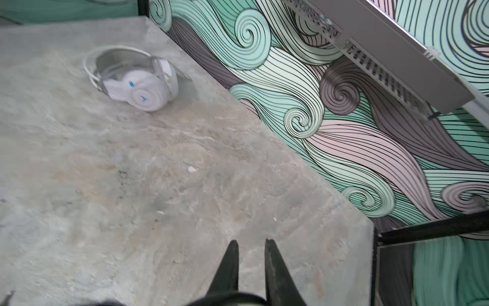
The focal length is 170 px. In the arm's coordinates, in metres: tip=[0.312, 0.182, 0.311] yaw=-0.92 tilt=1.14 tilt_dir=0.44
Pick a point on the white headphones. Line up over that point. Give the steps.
White headphones: pixel (135, 77)
Spot straight below the gripper: (182, 274)
Gap right in the picture ≈ -0.186 m
Gap up in the picture ≈ 0.343 m
Picture right, in the arm's axes = (cos(yaw), sin(yaw)) = (cos(-0.92), sin(-0.92)) = (0.606, -0.796)
Picture up, in the arm's axes = (-sin(yaw), cos(yaw)) = (0.796, 0.606)
Move = gap right · picture right + gap up · picture up = -0.186 · (0.606, -0.796) + 0.343 · (0.796, 0.606) = (0.160, 0.356) m
Target = tip + move = (0.312, 0.182) + (0.160, 0.356) = (0.472, 0.538) m
Length of the move = √(0.160² + 0.356²) = 0.390 m
Already lined up (within 0.02 m)? 0.390 ≥ 0.02, so no
